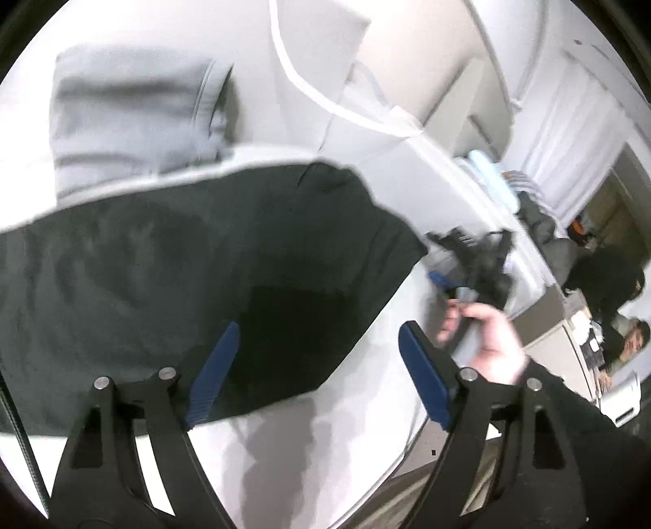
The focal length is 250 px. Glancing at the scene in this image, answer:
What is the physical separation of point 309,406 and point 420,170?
0.486m

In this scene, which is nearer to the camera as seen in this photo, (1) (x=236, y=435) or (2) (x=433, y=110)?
(1) (x=236, y=435)

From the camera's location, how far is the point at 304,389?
22.5 cm

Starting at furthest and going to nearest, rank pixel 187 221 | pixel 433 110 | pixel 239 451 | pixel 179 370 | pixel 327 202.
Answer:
pixel 433 110, pixel 327 202, pixel 187 221, pixel 239 451, pixel 179 370

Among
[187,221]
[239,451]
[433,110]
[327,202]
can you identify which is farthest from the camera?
[433,110]

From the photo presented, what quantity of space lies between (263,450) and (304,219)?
0.979 feet

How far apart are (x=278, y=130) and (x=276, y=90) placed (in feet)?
0.360

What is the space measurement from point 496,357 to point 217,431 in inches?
11.65

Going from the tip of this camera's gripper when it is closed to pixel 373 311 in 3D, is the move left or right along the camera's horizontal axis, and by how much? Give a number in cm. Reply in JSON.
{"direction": "right", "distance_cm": 6.6}

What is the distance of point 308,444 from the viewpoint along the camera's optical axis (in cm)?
19.6

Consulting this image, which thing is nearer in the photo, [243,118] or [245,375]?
[245,375]

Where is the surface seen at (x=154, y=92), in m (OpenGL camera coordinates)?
(-0.245, 0.242, -0.235)

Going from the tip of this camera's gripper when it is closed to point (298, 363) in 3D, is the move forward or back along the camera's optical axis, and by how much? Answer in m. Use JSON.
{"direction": "forward", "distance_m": 0.107}

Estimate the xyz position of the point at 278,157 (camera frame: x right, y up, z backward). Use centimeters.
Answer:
(-9.4, 20.8, -47.3)

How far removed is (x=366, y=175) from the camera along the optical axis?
0.592 m

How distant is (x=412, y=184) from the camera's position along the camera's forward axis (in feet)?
1.669

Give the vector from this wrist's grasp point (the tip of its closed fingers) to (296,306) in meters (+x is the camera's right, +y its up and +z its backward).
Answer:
(-0.031, -0.017, -0.149)

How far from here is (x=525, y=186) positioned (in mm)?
1441

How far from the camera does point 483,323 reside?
25.4cm

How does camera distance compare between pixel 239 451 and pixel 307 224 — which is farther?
pixel 307 224

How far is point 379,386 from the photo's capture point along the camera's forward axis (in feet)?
0.898

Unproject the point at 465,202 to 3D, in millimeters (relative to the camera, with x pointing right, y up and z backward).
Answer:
(282, 116, -436)

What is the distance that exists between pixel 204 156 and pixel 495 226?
535mm

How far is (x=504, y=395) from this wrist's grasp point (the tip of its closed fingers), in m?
0.095

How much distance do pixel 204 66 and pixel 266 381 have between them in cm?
43.3

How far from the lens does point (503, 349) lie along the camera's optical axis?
0.216 metres

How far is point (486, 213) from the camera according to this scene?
1.386 ft
